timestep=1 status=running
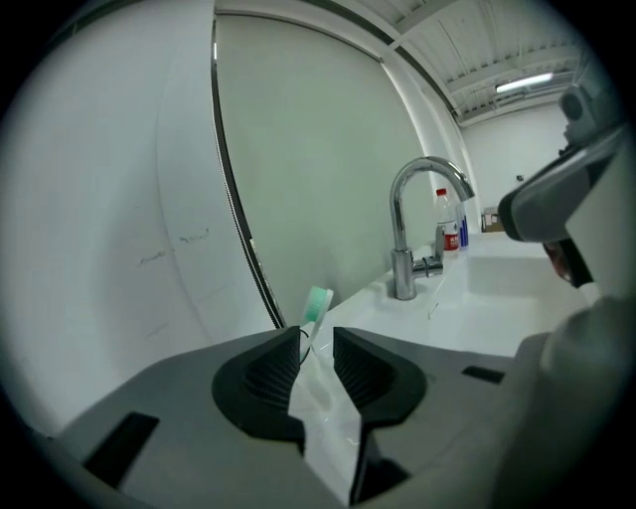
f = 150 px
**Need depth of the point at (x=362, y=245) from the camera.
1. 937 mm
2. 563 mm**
2

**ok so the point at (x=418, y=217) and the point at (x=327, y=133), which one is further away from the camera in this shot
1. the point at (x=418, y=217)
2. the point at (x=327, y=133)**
1

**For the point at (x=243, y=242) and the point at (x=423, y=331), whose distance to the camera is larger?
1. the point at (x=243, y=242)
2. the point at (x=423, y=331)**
1

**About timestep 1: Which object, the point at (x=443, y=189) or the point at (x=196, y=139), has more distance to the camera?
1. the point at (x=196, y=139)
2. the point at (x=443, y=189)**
2

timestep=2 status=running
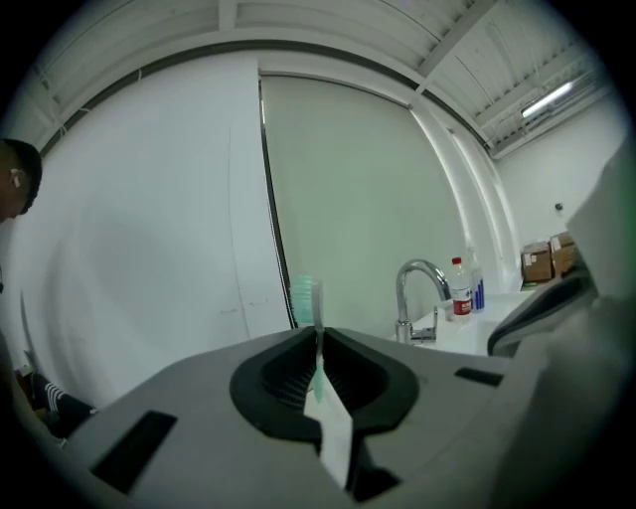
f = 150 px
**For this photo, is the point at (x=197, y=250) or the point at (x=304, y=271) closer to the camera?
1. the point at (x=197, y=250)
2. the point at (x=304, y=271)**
1

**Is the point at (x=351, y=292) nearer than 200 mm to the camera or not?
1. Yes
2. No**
2

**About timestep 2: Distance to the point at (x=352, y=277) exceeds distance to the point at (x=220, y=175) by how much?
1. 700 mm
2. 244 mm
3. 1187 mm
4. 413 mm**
2

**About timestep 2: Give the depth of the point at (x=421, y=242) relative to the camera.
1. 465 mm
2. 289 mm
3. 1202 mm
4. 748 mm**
4

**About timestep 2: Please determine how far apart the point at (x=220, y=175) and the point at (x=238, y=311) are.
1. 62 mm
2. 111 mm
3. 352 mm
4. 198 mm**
3

